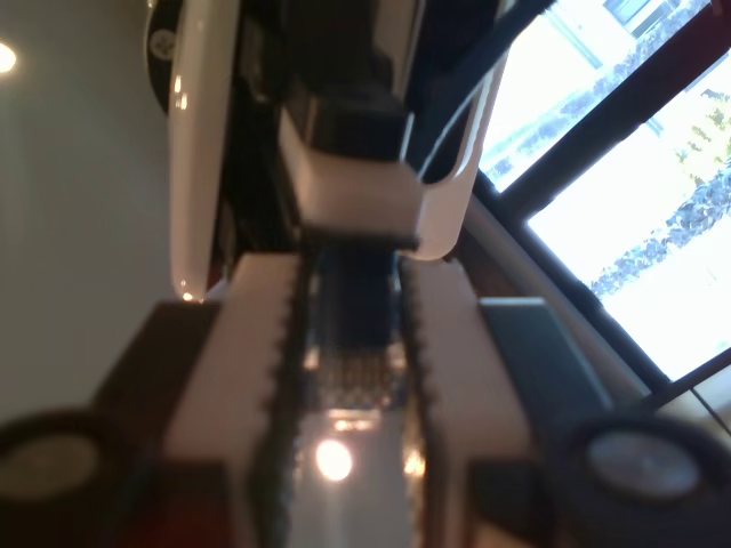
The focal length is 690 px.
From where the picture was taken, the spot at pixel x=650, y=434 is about 6.9 cm away.
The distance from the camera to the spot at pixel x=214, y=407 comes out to 7.9 cm.
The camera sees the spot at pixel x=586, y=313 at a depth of 243.8 cm.
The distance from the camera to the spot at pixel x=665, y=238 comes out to 267.0 cm.
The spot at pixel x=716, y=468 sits 6.5 cm from the camera.
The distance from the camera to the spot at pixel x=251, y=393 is 7.9 cm.
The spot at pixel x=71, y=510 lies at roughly 6.6 cm from the camera.
